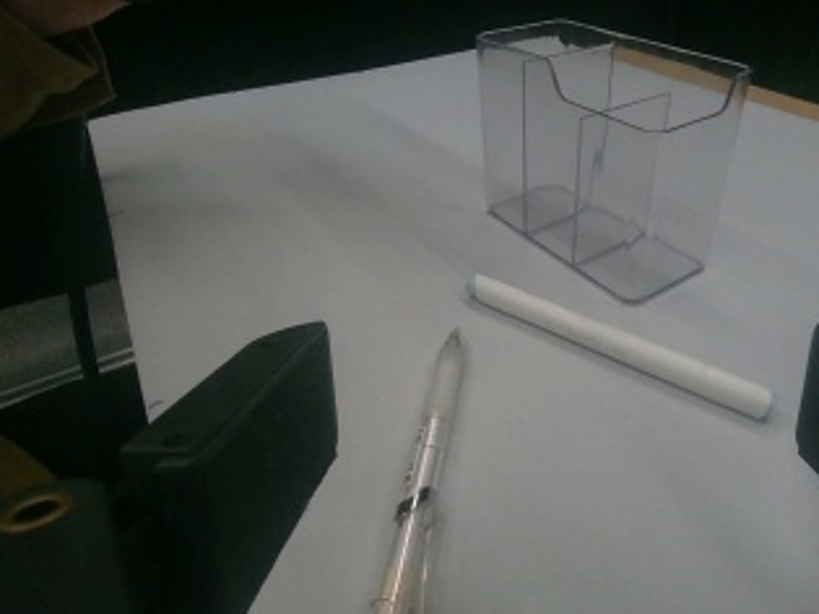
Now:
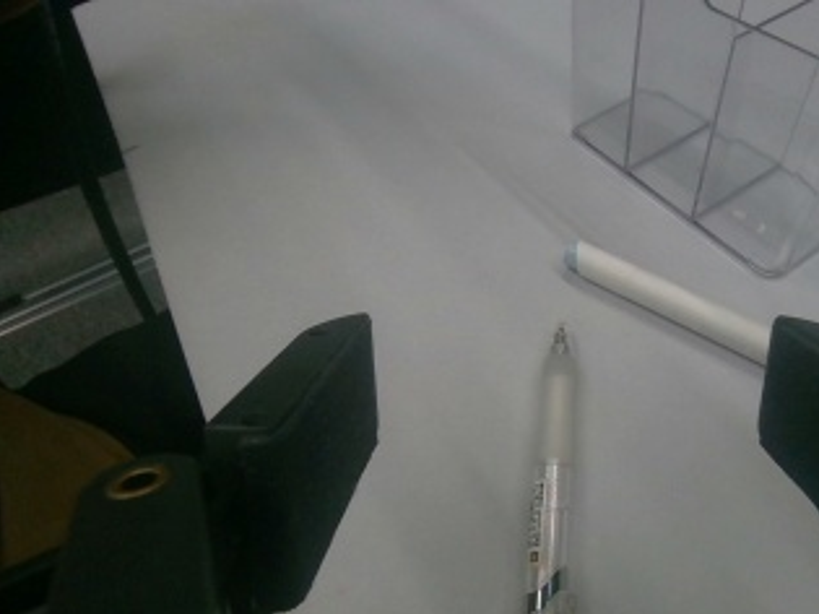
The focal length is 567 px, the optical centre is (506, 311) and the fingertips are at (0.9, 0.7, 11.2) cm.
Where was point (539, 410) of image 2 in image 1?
[430, 384]
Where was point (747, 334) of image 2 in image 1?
[603, 334]
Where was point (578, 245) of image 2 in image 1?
[476, 277]
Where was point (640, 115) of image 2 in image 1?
[533, 190]
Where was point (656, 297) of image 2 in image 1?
[533, 311]
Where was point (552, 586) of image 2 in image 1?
[419, 498]
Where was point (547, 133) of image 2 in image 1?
[467, 211]
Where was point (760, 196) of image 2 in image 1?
[626, 252]
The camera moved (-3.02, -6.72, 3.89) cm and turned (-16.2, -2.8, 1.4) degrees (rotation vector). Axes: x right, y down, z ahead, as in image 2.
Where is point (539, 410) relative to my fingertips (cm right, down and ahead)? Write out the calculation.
Same point in image 1: (430, 384)
Lens distortion: small
Without the rotation = (430, 384) rotated by (16.2, 2.8, -1.4) degrees = (458, 224)
Parallax in y = 224 - 410 = -186 px
Pixels from centre = 224 - 311 = -87 px
Depth = (focal length * move down - pixels from centre * move ahead) / parallax = (567 * (-6.72) - (-87) * 3.89) / (-186) = (-3810.24 - (-338.43)) / (-186) = -3471.81 / (-186) = 18.7 cm
Right of the camera = (x - centre x) * depth / focal length = (539 - 506) * 18.7 / 567 = 1.1 cm
Down from the camera = (y - centre y) * depth / focal length = (410 - 311) * 18.7 / 567 = 3.3 cm
From the fingertips = (right, down, depth) - fingertips = (1.1, 3.3, 18.7) - (0.9, 0.7, 11.2) = (0.2, 2.6, 7.5) cm
Would the fingertips close on that exact spot? no
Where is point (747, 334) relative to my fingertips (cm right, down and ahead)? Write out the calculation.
Same point in image 1: (603, 334)
Lens distortion: small
Without the rotation = (603, 334) rotated by (16.2, 2.8, -1.4) degrees = (634, 167)
Parallax in y = 167 - 334 = -167 px
Pixels from centre = 167 - 311 = -144 px
Depth = (focal length * move down - pixels from centre * move ahead) / parallax = (567 * (-6.72) - (-144) * 3.89) / (-167) = (-3810.24 - (-560.16)) / (-167) = -3250.08 / (-167) = 19.5 cm
Right of the camera = (x - centre x) * depth / focal length = (747 - 506) * 19.5 / 567 = 8.3 cm
Down from the camera = (y - centre y) * depth / focal length = (334 - 311) * 19.5 / 567 = 0.8 cm
From the fingertips = (right, down, depth) - fingertips = (8.3, 0.8, 19.5) - (0.9, 0.7, 11.2) = (7.4, 0.1, 8.3) cm
Would the fingertips close on that exact spot? no
